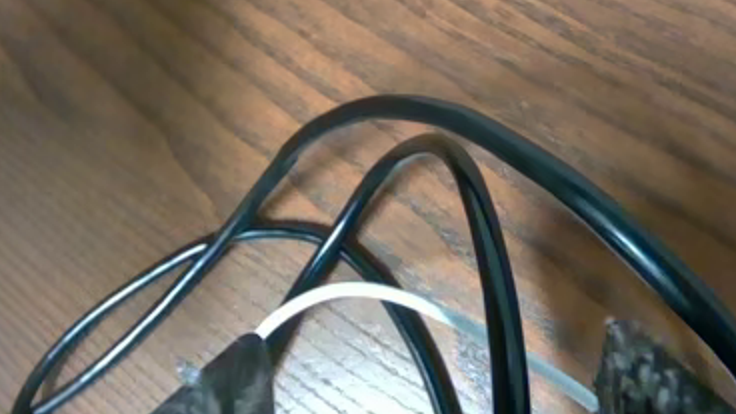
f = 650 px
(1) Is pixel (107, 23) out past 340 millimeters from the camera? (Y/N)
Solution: N
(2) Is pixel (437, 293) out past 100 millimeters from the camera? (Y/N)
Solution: Y
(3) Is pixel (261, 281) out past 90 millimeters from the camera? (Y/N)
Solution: Y
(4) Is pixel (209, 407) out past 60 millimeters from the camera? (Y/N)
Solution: Y
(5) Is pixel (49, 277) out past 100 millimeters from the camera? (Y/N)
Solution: Y
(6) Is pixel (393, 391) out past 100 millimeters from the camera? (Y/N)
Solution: Y
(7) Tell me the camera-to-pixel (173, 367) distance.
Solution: 191 millimeters
